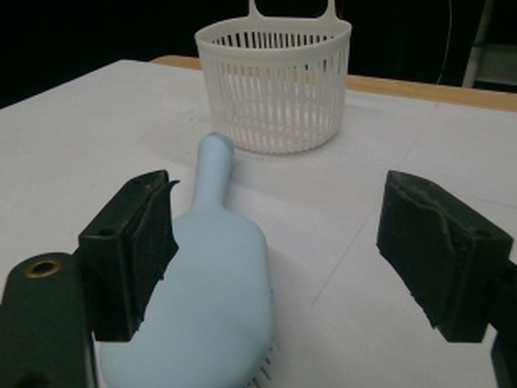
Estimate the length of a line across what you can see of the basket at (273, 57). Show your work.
True size ≈ 12.0 cm
Edges: (203, 70), (347, 70)
Size in the image = 347 - 203 = 144 px
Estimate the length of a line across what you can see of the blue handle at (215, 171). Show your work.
True size ≈ 2.3 cm
Edges: (198, 169), (229, 173)
Size in the image = sqrt((229 - 198)^2 + (173 - 169)^2) = 31 px
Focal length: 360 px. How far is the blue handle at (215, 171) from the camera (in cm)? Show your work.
Depth = focal length * true size / size in the image = 360 * 2.3 / 31 = 26.7 cm
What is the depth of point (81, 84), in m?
0.535
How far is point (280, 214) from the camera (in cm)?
25.7
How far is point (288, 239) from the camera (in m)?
0.236
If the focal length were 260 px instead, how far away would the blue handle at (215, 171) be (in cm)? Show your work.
Depth = focal length * true size / size in the image = 260 * 2.3 / 31 = 19.3 cm
